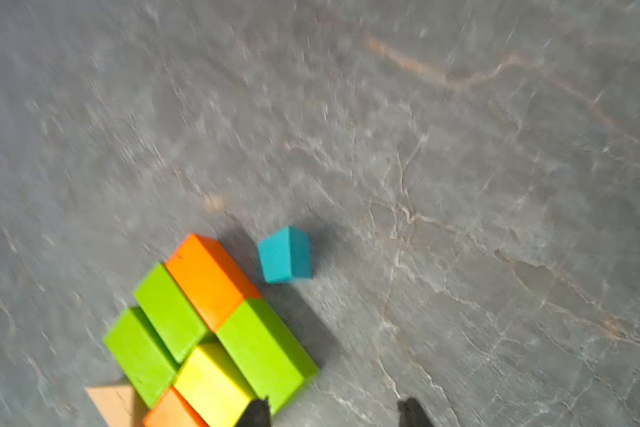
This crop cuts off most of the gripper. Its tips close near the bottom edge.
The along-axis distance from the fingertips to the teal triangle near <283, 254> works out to 140mm.
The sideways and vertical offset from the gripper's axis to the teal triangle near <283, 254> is 30mm left and 43mm down.
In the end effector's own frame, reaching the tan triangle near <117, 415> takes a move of 142mm left, 136mm down and 101mm forward.
